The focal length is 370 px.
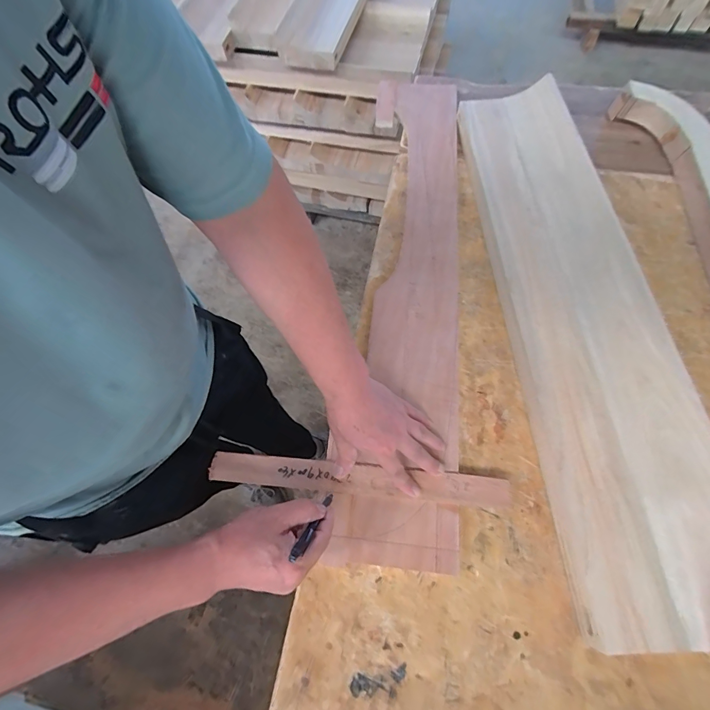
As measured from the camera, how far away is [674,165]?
70.2cm

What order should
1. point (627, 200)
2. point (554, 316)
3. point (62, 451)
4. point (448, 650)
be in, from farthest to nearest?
point (627, 200)
point (554, 316)
point (448, 650)
point (62, 451)

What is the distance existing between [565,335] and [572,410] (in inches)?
4.49

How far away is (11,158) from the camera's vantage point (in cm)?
16.5

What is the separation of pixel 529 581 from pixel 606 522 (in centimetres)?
11.6

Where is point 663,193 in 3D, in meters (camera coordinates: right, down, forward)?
(0.581, -0.305, 0.698)

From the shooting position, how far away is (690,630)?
385 millimetres

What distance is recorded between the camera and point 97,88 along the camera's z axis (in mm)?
189

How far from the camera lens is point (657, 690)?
0.40 metres

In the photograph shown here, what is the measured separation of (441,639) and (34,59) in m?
0.58

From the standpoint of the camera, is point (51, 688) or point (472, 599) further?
point (51, 688)

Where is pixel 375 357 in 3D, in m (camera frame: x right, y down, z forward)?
(0.031, 0.004, 0.562)

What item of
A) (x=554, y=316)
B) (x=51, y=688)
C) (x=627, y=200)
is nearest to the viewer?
(x=554, y=316)

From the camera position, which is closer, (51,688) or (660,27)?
(51,688)

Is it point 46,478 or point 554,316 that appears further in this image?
point 554,316

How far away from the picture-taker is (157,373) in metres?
0.32

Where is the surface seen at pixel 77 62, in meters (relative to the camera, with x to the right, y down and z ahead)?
(-0.133, -0.140, 0.177)

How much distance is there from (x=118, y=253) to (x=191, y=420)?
29.2 centimetres

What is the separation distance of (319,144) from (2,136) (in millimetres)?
1341

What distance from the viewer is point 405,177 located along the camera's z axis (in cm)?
73.6

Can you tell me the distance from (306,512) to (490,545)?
24.5cm

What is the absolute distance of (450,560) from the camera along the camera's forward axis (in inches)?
17.66

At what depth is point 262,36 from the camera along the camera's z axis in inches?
43.28
